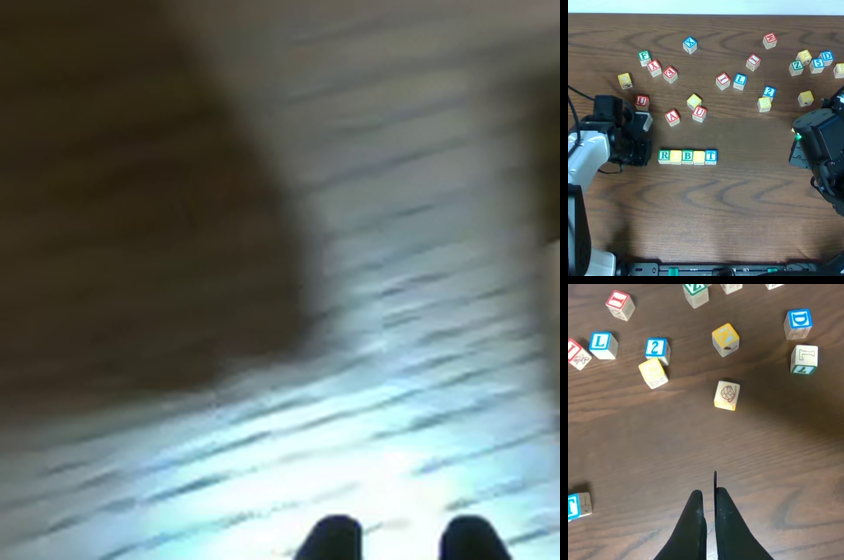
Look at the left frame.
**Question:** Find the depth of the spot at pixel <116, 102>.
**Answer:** ~0.103 metres

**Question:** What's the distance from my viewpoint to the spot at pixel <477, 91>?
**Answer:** ~0.109 metres

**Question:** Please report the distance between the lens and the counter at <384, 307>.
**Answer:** ~0.114 metres

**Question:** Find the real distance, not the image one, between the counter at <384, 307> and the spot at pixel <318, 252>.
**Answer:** ~0.009 metres

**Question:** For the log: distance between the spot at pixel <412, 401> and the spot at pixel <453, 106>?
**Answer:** ~0.031 metres

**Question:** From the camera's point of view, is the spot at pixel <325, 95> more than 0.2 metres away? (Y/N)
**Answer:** N

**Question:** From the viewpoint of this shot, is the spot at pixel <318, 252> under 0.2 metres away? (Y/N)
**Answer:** Y

